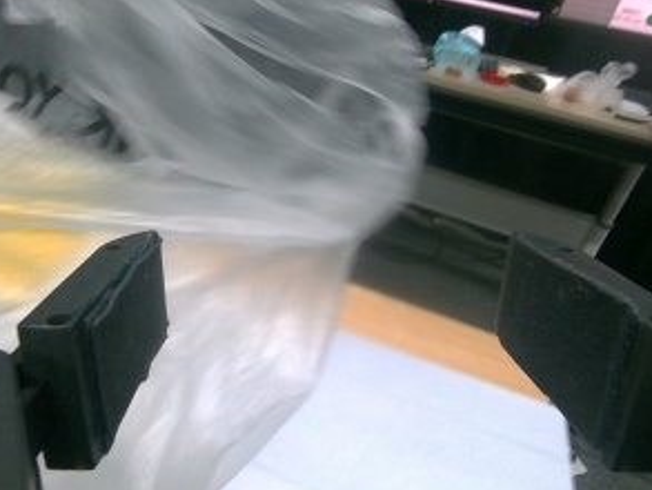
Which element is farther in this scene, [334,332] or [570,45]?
[570,45]

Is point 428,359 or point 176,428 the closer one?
point 176,428

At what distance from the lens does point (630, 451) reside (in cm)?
7.8

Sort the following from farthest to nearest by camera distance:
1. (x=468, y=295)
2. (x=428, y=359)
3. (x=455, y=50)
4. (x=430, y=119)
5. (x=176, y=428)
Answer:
(x=468, y=295) → (x=430, y=119) → (x=455, y=50) → (x=428, y=359) → (x=176, y=428)

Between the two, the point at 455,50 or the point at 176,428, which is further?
the point at 455,50

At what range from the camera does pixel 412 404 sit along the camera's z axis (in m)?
0.367

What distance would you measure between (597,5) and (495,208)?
2.049 ft

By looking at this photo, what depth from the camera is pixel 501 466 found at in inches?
13.29

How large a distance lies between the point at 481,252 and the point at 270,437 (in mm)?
1842

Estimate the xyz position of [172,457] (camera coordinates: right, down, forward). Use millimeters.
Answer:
(-92, 127, 281)

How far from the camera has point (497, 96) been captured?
3.462 feet

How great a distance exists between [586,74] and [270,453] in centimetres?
120.9

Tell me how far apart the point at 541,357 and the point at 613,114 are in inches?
47.02

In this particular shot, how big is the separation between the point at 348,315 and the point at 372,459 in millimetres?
167

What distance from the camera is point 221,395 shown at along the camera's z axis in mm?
327

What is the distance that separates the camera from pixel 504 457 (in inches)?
13.53

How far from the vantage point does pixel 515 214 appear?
5.356 ft

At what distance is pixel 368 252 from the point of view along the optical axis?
1861 mm

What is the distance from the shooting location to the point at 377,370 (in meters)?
0.388

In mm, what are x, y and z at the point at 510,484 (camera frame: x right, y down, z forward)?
(122, 159, 327)

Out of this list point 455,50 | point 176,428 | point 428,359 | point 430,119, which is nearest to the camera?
point 176,428

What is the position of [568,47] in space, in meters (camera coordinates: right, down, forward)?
(0.653, -0.533, 1.350)

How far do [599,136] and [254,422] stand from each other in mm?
941
